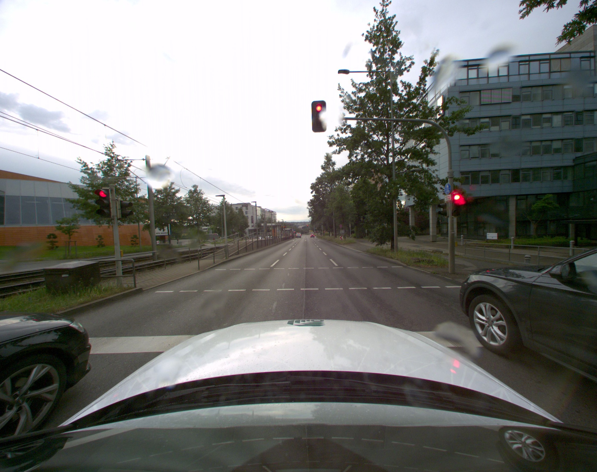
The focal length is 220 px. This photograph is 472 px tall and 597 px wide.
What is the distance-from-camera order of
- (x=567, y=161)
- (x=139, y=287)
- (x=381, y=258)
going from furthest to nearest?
(x=567, y=161)
(x=381, y=258)
(x=139, y=287)

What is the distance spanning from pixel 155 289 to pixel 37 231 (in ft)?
152

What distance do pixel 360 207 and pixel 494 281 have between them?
48535 millimetres

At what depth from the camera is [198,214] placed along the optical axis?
166 feet

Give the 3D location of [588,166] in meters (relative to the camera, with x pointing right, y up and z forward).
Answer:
(34.38, 8.11, 26.85)

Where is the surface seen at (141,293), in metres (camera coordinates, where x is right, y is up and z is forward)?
(-4.51, -1.62, 6.23)

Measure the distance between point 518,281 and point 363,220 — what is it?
46613 mm

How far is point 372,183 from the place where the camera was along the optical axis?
15.3 m

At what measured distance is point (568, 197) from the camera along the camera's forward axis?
29125 millimetres

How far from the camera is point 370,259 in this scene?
533 inches

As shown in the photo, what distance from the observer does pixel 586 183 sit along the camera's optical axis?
89.2ft

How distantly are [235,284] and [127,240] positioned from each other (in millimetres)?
50135

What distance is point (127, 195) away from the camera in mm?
32686

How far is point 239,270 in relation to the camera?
10.1m

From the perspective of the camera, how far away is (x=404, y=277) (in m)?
7.82

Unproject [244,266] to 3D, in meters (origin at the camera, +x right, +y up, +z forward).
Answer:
(-3.00, -1.61, 11.41)

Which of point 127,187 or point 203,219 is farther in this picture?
point 203,219

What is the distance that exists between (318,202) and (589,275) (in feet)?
147

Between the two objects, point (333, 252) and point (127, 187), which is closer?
point (333, 252)

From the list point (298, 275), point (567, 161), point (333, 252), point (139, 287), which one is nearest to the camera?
point (139, 287)

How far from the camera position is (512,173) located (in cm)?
2881

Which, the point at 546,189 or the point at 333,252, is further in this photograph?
the point at 546,189

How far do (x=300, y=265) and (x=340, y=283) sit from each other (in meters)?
4.50
